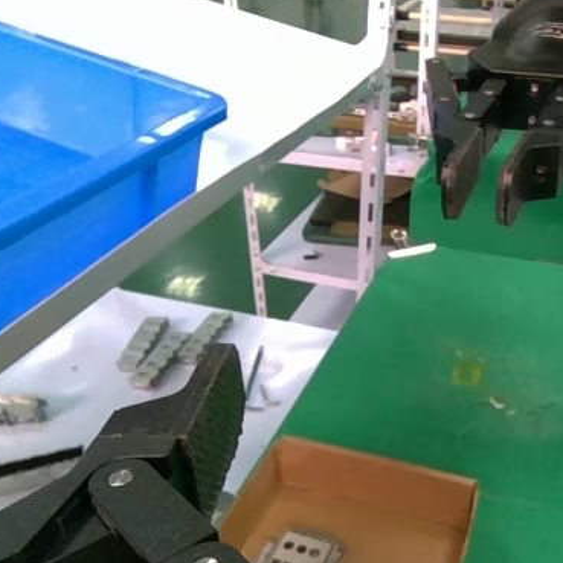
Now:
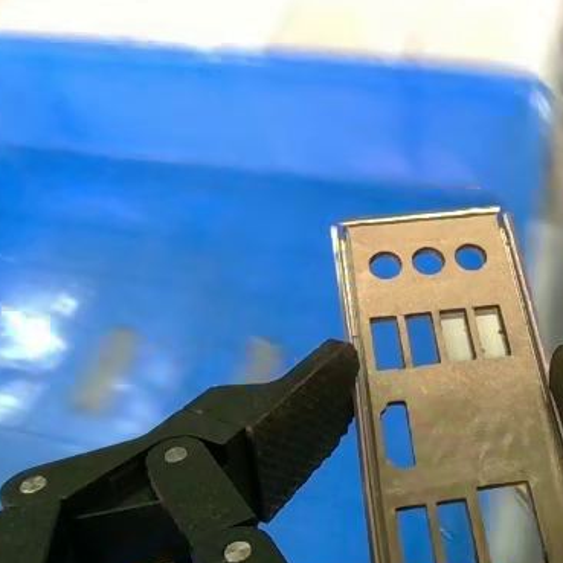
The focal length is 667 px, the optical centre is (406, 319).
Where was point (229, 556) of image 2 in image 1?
on the gripper
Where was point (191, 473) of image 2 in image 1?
on the gripper
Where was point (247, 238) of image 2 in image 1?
out of view
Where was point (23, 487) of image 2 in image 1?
on the gripper
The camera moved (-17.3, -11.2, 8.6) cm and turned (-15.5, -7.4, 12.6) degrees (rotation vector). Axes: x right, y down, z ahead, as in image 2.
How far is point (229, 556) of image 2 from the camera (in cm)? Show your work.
Same point in image 1: it moves with the camera, so can't triangulate
Estimated depth ≈ 8.8 cm
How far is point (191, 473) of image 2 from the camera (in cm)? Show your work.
Same point in image 1: it moves with the camera, so can't triangulate
Estimated depth ≈ 10.4 cm
